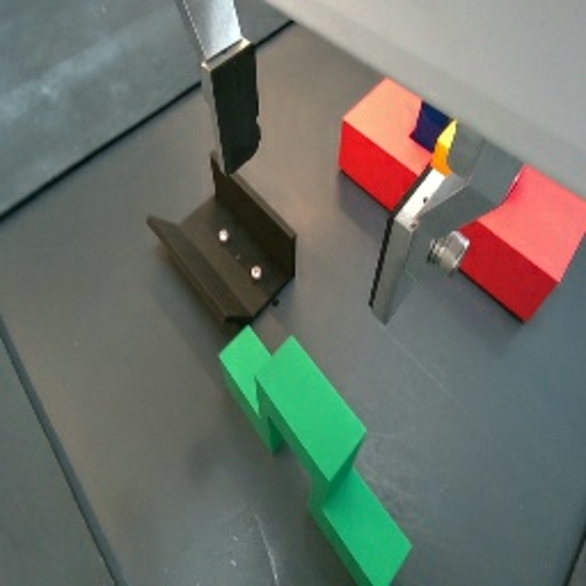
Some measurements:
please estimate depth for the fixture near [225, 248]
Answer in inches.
It's 14.5 inches away.

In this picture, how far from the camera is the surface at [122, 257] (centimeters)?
The camera is 37.2 centimeters from the surface at [122, 257].

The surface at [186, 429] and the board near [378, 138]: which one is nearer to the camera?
The surface at [186, 429], it seems.

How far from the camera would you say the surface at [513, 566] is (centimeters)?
25.2 centimeters or so.

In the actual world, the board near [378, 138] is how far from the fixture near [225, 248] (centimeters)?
18.0 centimeters

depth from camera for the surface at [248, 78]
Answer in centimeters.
Somewhere near 15.6 centimeters.

